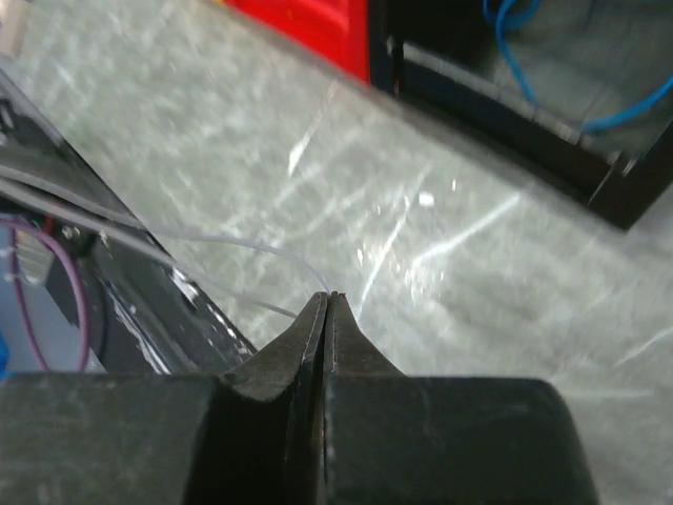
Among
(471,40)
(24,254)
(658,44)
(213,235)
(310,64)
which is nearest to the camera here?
(658,44)

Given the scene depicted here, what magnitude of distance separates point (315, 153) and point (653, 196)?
16.6 cm

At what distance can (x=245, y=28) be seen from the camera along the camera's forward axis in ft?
0.903

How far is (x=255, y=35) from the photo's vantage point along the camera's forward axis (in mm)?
270

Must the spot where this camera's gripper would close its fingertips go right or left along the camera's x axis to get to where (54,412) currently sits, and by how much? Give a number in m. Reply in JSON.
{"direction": "left", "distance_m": 0.017}

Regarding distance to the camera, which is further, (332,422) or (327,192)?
(327,192)

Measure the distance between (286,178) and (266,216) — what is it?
27 mm

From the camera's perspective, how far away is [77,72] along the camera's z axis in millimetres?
392

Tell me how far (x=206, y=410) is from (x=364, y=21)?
17.0 cm

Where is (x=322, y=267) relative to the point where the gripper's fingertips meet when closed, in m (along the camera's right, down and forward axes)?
(-0.007, -0.009, 0.086)

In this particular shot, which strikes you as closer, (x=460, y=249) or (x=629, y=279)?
(x=629, y=279)

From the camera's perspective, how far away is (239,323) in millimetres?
268

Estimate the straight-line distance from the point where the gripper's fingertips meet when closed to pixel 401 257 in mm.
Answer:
72

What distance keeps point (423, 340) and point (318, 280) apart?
0.069m

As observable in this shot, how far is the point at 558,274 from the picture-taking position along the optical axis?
0.173m

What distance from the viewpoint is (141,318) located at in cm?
31.9

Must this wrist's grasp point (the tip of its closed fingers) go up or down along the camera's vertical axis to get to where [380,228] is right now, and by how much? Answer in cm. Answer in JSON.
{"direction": "up", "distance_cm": 3.0}

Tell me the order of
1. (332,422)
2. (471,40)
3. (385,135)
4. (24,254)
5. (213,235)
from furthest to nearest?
(24,254) → (213,235) → (385,135) → (471,40) → (332,422)

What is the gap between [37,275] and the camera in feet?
1.334

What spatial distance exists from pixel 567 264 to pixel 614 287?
19mm

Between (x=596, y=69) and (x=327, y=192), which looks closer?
(x=596, y=69)

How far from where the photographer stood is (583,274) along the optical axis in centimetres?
16.8

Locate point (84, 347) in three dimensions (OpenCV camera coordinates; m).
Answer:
(-0.220, 0.082, 0.346)

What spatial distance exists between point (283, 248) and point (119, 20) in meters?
0.277

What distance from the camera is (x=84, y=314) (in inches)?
13.68

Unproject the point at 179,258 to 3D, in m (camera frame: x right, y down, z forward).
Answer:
(-0.121, 0.006, 0.302)

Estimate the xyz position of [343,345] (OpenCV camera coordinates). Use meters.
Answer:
(0.000, 0.022, 0.094)
